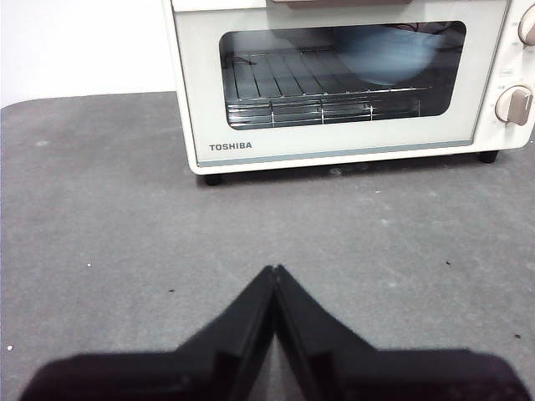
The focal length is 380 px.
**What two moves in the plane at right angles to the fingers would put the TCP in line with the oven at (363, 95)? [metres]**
0.084 m right, 0.038 m up

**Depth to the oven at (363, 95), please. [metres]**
Around 0.364 m

